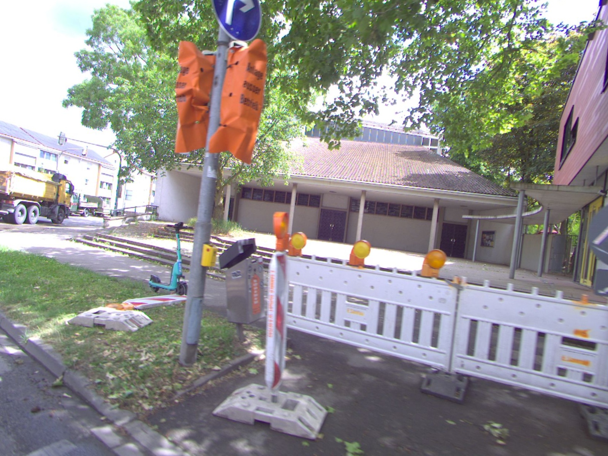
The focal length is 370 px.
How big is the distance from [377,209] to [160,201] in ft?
53.3

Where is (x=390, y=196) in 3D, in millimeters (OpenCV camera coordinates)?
(5981, -2099, 25816)

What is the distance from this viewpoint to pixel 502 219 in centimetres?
2056

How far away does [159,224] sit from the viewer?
22779 millimetres

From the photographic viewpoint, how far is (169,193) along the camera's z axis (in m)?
27.4

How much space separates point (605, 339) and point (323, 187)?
22506 millimetres

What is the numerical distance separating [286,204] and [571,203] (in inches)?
847

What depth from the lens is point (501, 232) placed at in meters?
24.2

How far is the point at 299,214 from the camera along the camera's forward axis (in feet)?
101

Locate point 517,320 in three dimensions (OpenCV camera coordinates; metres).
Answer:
(2.12, 0.89, 3.65)

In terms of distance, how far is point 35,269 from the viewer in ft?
23.4

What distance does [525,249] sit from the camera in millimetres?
21102

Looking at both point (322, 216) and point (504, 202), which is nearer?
point (504, 202)

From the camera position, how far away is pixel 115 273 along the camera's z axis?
8.21m

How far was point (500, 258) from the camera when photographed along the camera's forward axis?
78.0 feet

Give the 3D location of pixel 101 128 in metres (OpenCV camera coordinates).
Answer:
(-12.90, -6.11, 24.39)

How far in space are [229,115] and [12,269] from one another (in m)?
6.15

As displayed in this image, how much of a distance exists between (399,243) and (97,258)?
23.1m

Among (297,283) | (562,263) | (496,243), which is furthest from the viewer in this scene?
(496,243)

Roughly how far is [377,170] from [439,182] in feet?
16.8

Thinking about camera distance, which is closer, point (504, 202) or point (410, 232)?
point (504, 202)

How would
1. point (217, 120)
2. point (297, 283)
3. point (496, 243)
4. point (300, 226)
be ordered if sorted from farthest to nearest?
point (300, 226) → point (496, 243) → point (297, 283) → point (217, 120)

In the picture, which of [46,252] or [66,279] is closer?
[66,279]
